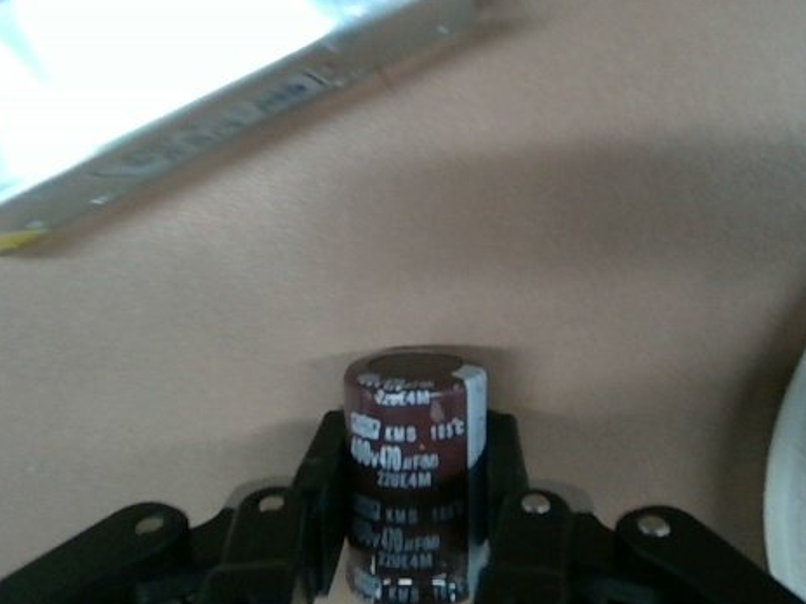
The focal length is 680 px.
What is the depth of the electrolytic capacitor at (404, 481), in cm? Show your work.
Physical size ≈ 2.5 cm
Edge pixels: (351, 481), (475, 481)
Apparent size = 475 - 351 = 124 px
Depth = focal length · physical size / apparent size = 680 · 2.5 / 124 = 13.7 cm
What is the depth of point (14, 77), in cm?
12.0
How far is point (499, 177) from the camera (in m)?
0.157
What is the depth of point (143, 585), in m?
0.102
